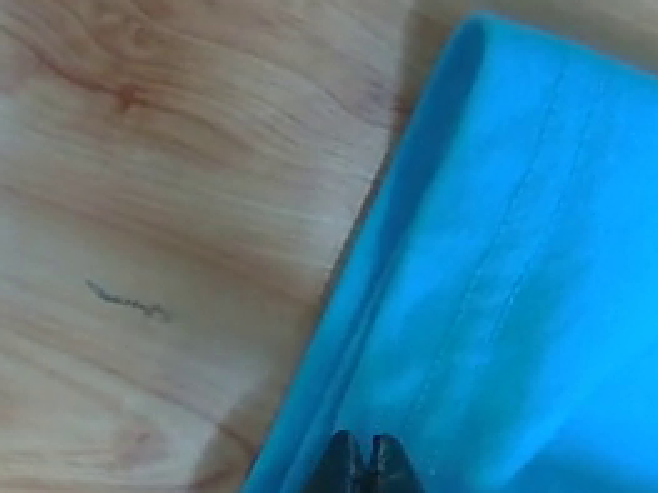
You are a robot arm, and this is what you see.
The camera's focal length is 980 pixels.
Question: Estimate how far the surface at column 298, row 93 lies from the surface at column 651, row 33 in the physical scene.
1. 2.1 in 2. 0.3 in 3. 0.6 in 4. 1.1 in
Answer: 1.

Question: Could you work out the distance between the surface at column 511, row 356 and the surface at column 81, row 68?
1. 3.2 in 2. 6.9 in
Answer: 1.

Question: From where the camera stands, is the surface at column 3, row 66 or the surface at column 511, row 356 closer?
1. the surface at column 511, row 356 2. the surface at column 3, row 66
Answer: 2.

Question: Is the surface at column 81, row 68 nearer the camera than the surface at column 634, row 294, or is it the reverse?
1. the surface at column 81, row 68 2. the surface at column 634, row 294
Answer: 1.

